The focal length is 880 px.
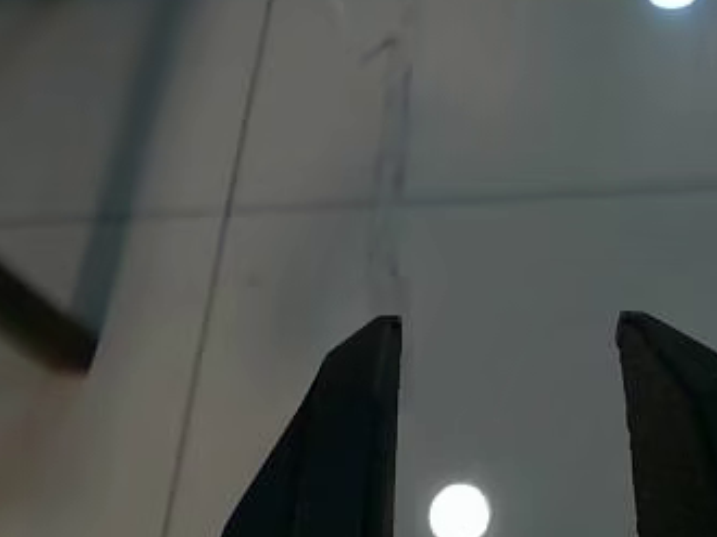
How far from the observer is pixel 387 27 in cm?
100.8

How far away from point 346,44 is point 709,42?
1.302 feet

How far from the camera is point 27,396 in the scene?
90.4 centimetres

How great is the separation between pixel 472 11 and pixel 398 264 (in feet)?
1.06

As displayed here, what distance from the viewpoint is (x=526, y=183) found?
86.3 centimetres

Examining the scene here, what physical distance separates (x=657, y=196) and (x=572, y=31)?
0.23 meters

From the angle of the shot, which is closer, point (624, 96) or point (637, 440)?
point (637, 440)

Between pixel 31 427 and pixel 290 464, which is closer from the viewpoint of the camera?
pixel 290 464

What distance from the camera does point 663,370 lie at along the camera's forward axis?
93mm

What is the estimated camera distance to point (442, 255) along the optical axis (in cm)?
85.3

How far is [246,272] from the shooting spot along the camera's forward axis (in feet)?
2.96

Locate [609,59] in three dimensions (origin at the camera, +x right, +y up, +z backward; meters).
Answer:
(0.262, 0.218, -0.902)

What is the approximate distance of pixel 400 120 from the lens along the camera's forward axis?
939 millimetres

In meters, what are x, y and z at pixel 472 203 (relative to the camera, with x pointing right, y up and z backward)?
(0.113, 0.065, -0.869)

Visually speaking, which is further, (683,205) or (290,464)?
(683,205)

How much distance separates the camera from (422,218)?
877 mm

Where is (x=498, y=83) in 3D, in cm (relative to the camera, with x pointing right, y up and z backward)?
(14.9, 19.7, -92.7)

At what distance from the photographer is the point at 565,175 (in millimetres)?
855

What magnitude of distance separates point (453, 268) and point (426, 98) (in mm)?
209

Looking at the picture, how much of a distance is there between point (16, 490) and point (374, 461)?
865mm

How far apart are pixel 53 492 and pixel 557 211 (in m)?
0.54
